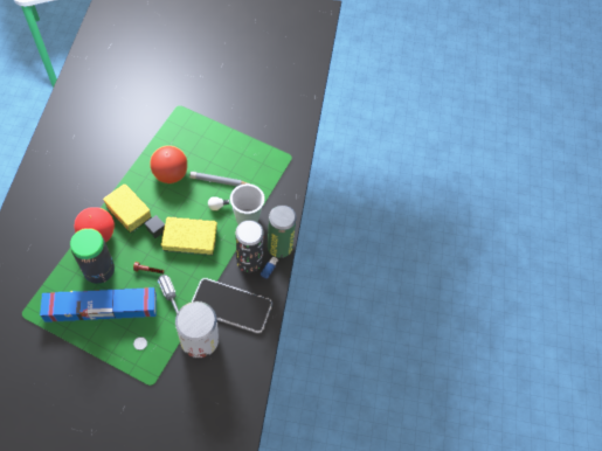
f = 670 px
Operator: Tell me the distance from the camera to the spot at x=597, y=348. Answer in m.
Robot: Depth: 2.26 m.
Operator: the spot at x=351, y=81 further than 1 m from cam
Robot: yes
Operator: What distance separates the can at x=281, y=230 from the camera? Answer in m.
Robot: Roughly 1.28 m from the viewpoint.
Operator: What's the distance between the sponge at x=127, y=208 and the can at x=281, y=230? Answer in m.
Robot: They're about 0.34 m apart.
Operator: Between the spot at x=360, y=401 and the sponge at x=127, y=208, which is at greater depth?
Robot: The spot at x=360, y=401 is deeper.
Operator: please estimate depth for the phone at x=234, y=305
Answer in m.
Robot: Estimated at 1.33 m.
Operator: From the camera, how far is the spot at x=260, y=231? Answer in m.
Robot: It's roughly 1.27 m from the lens.
